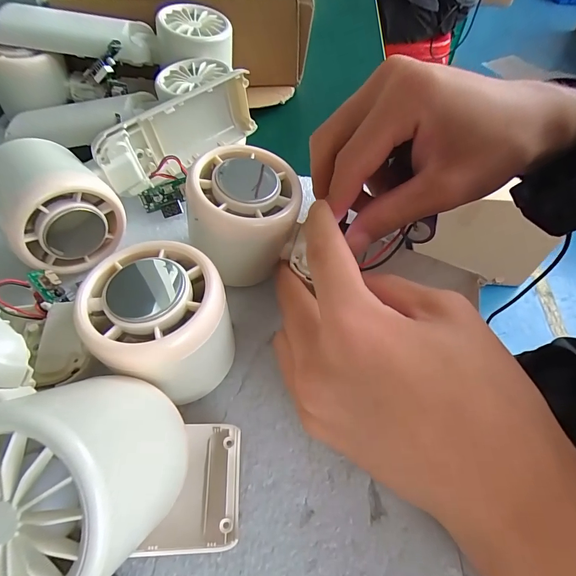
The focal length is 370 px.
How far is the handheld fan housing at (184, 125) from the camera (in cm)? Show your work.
Edges: (98, 172), (248, 106)
True size ≈ 10.3 cm
Apparent size = √((248 − 98)² + (172 − 106)²) = 164 px
Distance from the camera = focal length × true size ÷ apparent size = 370 × 10.3 ÷ 164 = 23.2 cm
